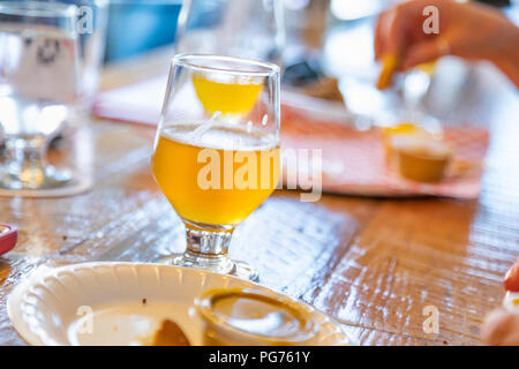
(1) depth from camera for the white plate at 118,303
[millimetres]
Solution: 513 mm, roughly.
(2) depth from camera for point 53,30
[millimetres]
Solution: 727 mm, roughly.
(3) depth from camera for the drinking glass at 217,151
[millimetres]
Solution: 572 mm, roughly.
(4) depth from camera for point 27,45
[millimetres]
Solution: 701 mm, roughly.
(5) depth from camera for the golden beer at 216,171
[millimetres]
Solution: 572 mm, roughly.
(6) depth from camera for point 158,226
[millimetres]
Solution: 677 mm, roughly.
